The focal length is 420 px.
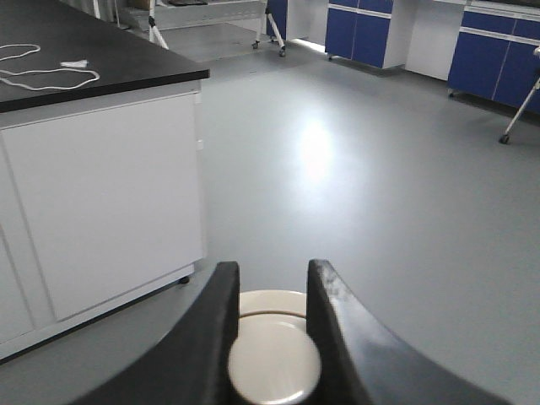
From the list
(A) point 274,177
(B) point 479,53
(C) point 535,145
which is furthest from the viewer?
(B) point 479,53

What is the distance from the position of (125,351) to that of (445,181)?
1789mm

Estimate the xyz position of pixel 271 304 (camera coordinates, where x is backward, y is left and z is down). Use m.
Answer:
(-0.118, 0.000, 0.033)

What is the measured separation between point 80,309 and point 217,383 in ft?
4.67

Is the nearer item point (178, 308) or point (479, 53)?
point (178, 308)

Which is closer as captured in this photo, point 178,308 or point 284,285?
point 178,308

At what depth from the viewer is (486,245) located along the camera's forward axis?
5.906 feet

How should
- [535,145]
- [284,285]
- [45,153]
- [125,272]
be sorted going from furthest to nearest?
1. [535,145]
2. [284,285]
3. [125,272]
4. [45,153]

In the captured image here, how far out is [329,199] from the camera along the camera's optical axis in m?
2.11

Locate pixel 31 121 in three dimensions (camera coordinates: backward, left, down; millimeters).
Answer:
(-1004, 568, -159)

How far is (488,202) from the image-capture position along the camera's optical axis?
2.10 meters

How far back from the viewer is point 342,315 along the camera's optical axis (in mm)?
84

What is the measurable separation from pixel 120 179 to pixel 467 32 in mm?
3033

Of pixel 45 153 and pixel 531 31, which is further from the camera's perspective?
pixel 531 31

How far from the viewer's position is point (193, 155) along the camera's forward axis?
51.86 inches

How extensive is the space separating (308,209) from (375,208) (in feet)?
1.07

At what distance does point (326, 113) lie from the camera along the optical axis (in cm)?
318.1

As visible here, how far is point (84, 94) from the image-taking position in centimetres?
104.9

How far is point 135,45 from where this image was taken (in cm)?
145.1

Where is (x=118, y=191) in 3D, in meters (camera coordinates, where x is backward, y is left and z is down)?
(-1.215, 0.439, 0.008)

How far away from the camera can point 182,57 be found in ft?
4.35

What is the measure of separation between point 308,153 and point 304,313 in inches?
98.30

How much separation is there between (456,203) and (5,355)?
6.403ft
